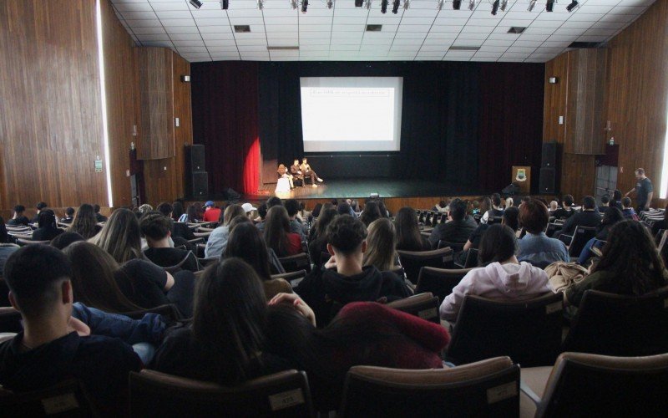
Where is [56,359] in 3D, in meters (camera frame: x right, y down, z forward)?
(-0.80, 0.43, 1.61)

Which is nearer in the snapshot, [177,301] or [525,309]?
[525,309]

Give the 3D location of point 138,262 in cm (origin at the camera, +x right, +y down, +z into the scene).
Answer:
(-97, 26, 275)

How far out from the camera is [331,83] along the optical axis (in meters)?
15.9

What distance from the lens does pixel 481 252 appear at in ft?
9.98

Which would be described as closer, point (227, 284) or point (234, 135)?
point (227, 284)

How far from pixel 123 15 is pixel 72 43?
221 cm

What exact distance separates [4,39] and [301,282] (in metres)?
7.90

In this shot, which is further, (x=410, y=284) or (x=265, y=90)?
(x=265, y=90)

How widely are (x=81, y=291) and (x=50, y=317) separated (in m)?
0.74

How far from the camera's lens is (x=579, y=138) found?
45.7 ft

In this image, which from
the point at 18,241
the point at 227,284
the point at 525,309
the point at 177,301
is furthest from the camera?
the point at 18,241

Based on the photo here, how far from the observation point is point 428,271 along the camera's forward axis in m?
3.19

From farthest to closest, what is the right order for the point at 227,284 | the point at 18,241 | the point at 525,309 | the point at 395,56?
1. the point at 395,56
2. the point at 18,241
3. the point at 525,309
4. the point at 227,284

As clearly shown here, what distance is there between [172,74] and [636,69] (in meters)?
10.5

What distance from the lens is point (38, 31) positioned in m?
8.72

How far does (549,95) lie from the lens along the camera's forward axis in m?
15.1

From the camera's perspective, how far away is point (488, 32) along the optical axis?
12758 millimetres

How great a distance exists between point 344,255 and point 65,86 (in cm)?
837

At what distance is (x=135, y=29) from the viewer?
11.9m

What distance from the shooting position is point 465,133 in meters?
16.1

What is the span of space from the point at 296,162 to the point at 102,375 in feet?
46.4

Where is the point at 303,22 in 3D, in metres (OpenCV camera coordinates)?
(-0.65, -3.99, 11.91)
